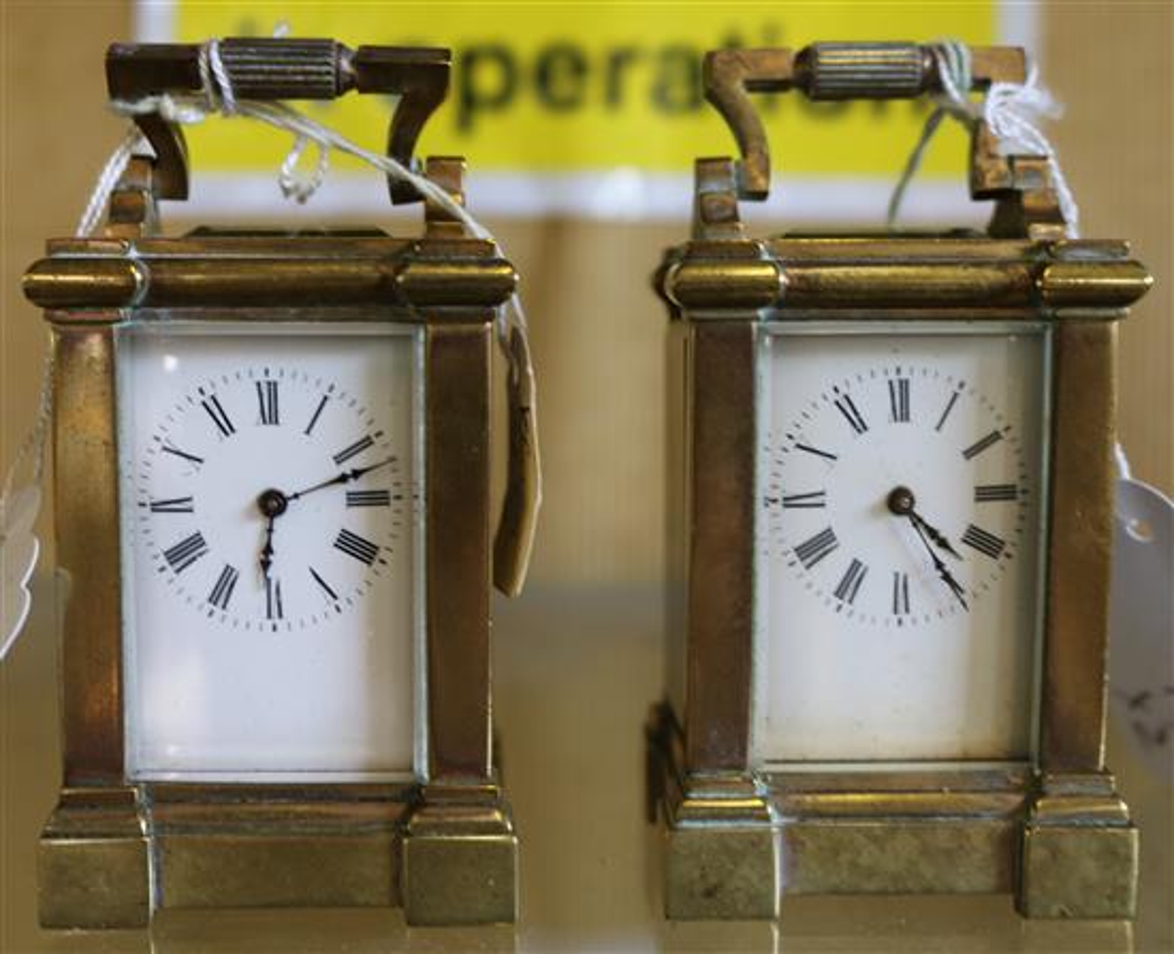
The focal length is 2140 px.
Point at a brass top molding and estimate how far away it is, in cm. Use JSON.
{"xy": [899, 280], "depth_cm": 24.7}
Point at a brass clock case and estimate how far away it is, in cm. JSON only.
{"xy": [276, 284], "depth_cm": 24.4}
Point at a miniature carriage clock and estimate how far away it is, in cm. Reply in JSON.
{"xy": [276, 538], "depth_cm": 24.9}
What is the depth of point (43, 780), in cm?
28.8
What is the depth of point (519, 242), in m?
0.328
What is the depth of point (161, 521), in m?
0.249
